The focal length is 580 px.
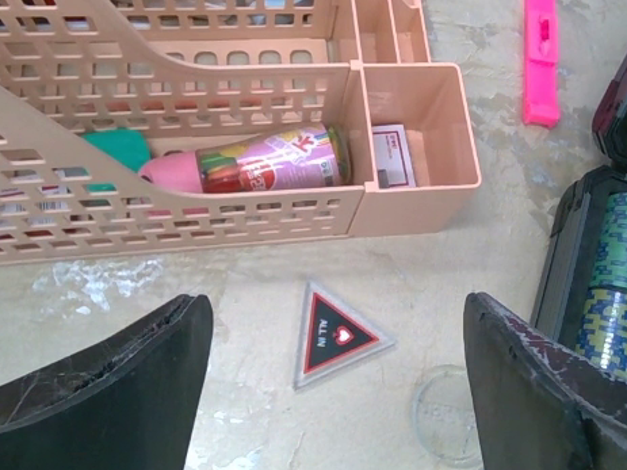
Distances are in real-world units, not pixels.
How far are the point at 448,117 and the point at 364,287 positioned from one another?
0.13 metres

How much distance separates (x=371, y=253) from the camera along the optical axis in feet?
1.33

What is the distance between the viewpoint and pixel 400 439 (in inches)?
14.57

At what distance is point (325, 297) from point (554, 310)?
5.75 inches

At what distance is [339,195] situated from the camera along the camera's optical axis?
328 mm

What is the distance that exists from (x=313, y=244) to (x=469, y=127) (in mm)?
133

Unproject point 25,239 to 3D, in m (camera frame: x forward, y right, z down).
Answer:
(0.350, -0.165, 0.002)

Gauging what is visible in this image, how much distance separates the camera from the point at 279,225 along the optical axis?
0.37 meters

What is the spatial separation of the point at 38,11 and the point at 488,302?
0.26m

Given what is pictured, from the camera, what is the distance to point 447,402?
37.6 centimetres

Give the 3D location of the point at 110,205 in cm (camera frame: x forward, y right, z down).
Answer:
(31.6, -10.6, -1.6)

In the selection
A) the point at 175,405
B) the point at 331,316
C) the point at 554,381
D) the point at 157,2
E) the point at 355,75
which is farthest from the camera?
the point at 157,2

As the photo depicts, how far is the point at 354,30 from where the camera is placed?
356 mm

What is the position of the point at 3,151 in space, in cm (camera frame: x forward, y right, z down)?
(26.2, -13.4, -3.7)

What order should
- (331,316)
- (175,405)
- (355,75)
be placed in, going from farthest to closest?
1. (331,316)
2. (355,75)
3. (175,405)

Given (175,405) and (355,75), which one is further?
(355,75)

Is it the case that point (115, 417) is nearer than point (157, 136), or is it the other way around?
point (115, 417)

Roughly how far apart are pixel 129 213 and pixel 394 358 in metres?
0.19

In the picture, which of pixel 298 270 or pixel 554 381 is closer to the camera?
pixel 554 381

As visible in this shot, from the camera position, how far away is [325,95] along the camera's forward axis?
1.240 ft

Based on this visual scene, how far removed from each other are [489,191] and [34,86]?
307mm

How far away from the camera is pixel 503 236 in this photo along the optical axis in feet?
1.37

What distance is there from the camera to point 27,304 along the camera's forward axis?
0.38 m
